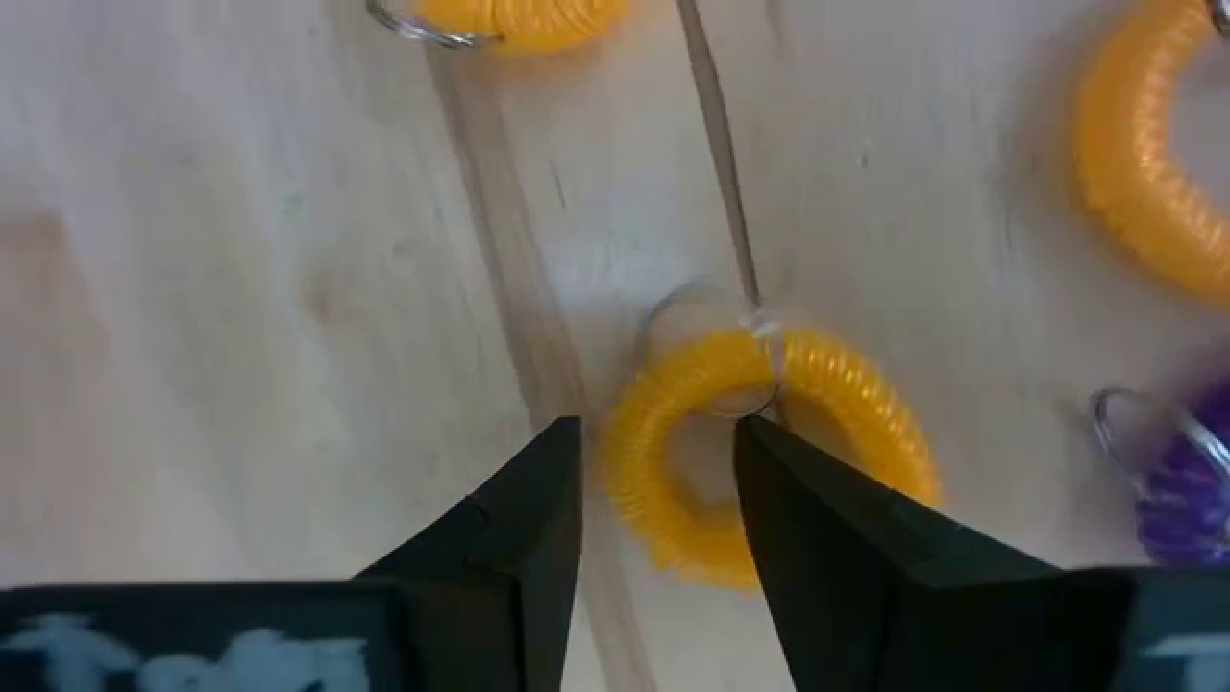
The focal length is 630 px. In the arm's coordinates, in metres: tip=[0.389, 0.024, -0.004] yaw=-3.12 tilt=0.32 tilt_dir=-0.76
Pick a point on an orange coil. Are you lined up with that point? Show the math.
Orange coil: at (688, 531)
Where the gripper would land: (672, 447)
Offset right in the image ≈ 0.004 m
Offset up in the image ≈ -0.014 m
Image right, in the arm's axes = (cos(yaw), sin(yaw)) = (cos(-3.12), sin(-3.12)) = (-1.000, -0.022)
Image up, in the arm's axes = (-sin(yaw), cos(yaw)) = (0.022, -1.000)
Move = offset right * image right + offset up * image up = 0.004 * (-1.000, -0.022) + (-0.014) * (0.022, -1.000) = (-0.004, 0.014) m
Goal = tip + move = (0.389, 0.024) + (-0.004, 0.014) = (0.385, 0.038) m
Distance to move = sqrt((-0.004)^2 + 0.014^2) = 0.015 m
Lined up (within 0.02 m)? 0.015 < 0.02, so yes
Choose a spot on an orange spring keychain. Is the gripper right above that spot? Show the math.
Orange spring keychain: at (1167, 223)
Where the gripper would land: (672, 447)
Offset right in the image ≈ 0.071 m
Offset up in the image ≈ 0.037 m
Image right, in the arm's axes = (cos(yaw), sin(yaw)) = (cos(-3.12), sin(-3.12)) = (-1.000, -0.022)
Image up, in the arm's axes = (-sin(yaw), cos(yaw)) = (0.022, -1.000)
Move = offset right * image right + offset up * image up = 0.071 * (-1.000, -0.022) + 0.037 * (0.022, -1.000) = (-0.070, -0.039) m
Goal = tip + move = (0.389, 0.024) + (-0.070, -0.039) = (0.319, -0.015) m
Distance to move = sqrt((-0.070)^2 + (-0.039)^2) = 0.080 m
Lined up (within 0.02 m)? 0.080 >= 0.02, so no
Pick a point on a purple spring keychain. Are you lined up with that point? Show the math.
Purple spring keychain: at (1180, 483)
Where the gripper would land: (672, 447)
Offset right in the image ≈ 0.078 m
Offset up in the image ≈ -0.002 m
Image right, in the arm's axes = (cos(yaw), sin(yaw)) = (cos(-3.12), sin(-3.12)) = (-1.000, -0.022)
Image up, in the arm's axes = (-sin(yaw), cos(yaw)) = (0.022, -1.000)
Move = offset right * image right + offset up * image up = 0.078 * (-1.000, -0.022) + (-0.002) * (0.022, -1.000) = (-0.078, 0.000) m
Goal = tip + move = (0.389, 0.024) + (-0.078, 0.000) = (0.311, 0.024) m
Distance to move = sqrt((-0.078)^2 + 0.000^2) = 0.078 m
Lined up (within 0.02 m)? 0.078 >= 0.02, so no
